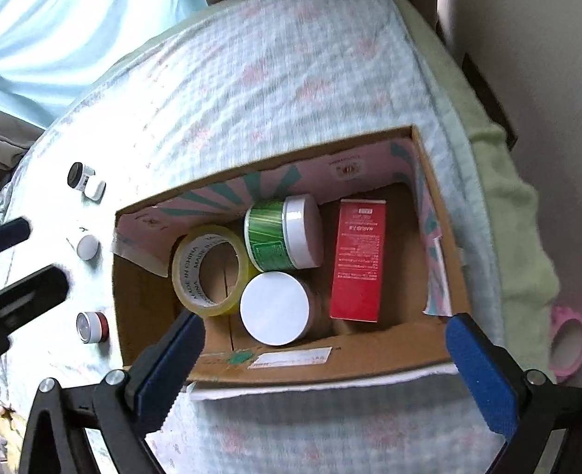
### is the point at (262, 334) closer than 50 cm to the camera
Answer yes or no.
Yes

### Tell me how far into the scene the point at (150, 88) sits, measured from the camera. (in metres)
Around 0.464 m

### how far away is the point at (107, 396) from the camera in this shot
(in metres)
Around 0.058 m

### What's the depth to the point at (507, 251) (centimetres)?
Around 23.2 cm

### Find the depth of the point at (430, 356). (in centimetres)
Around 15.3 cm

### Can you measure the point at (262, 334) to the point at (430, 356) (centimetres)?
Around 15.1 cm

